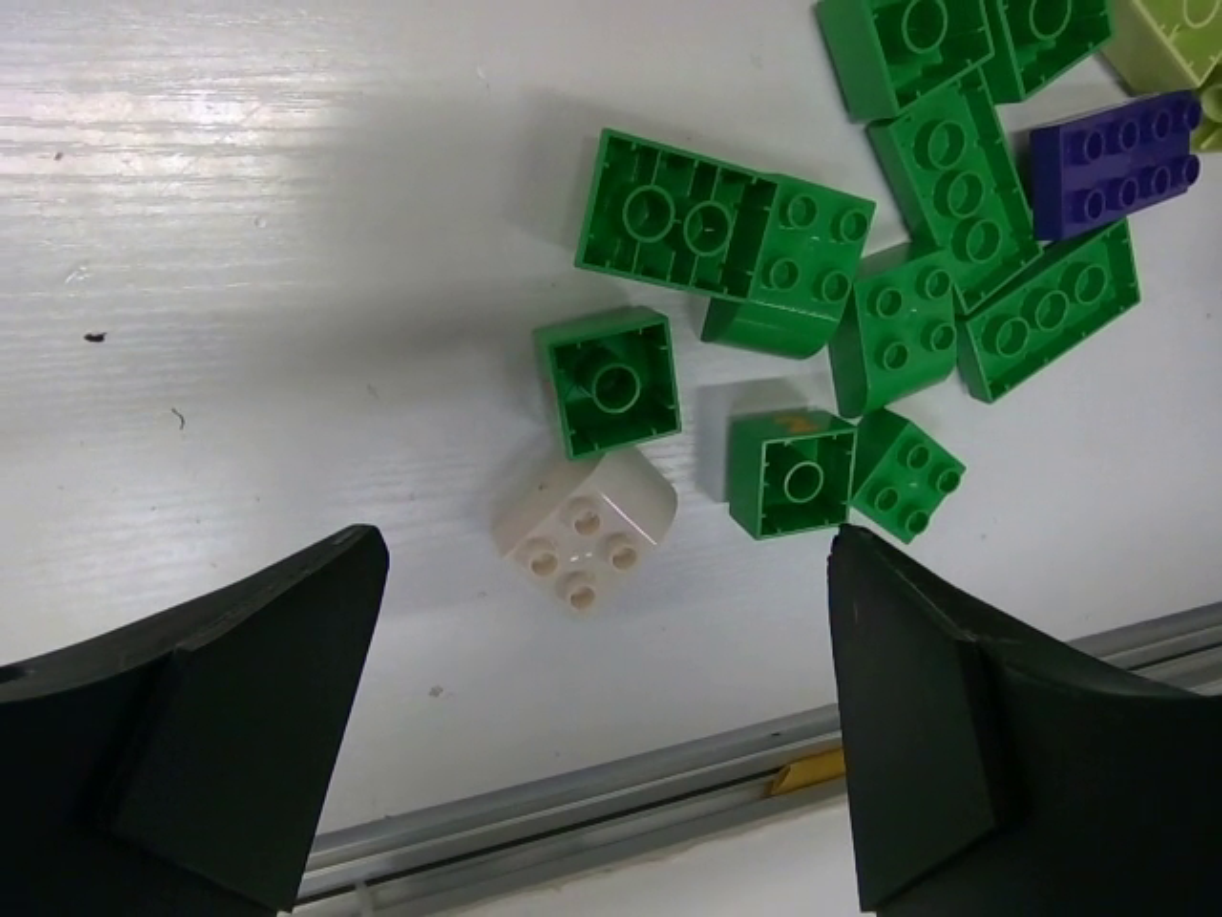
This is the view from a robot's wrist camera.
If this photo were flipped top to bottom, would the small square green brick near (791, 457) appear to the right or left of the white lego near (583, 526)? Right
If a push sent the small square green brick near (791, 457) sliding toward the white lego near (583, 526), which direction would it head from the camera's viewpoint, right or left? Left
